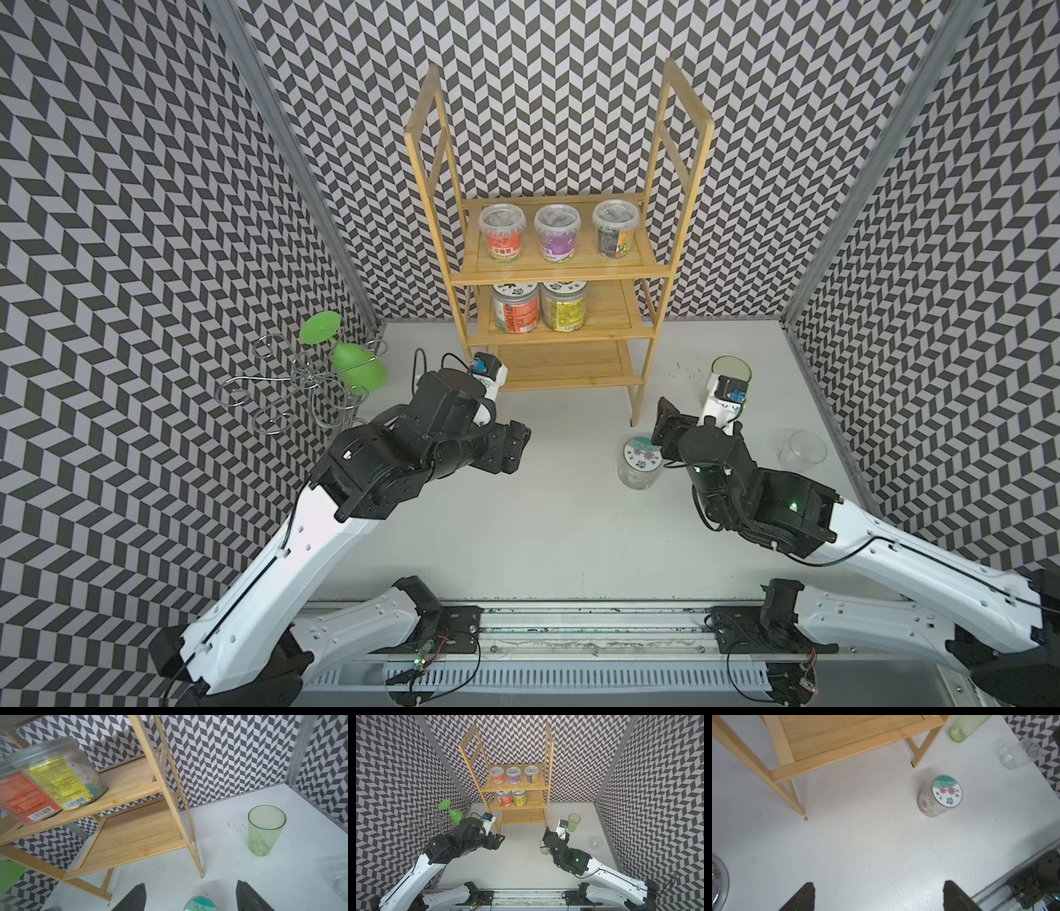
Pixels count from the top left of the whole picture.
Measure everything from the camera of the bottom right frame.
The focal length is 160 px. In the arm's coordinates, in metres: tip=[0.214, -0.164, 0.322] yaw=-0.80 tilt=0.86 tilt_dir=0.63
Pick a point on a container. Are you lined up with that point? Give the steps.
Container: at (941, 796)
Spot straight below the gripper: (851, 869)
Gap right in the picture: about 0.194 m
Gap up in the picture: about 0.145 m
Picture right, in the arm's axes = (cos(yaw), sin(yaw)) = (cos(-0.80), sin(-0.80)) = (0.697, -0.717)
Picture up, in the arm's axes = (-sin(yaw), cos(yaw)) = (0.717, 0.697)
Move = gap right * picture right + gap up * picture up = 0.194 * (0.697, -0.717) + 0.145 * (0.717, 0.697) = (0.239, -0.038) m
Goal = tip + move = (0.214, -0.164) + (0.239, -0.038) = (0.453, -0.202) m
Distance to move = sqrt(0.239^2 + (-0.038)^2) = 0.242 m
Lined up (within 0.02 m)? 0.242 >= 0.02, so no
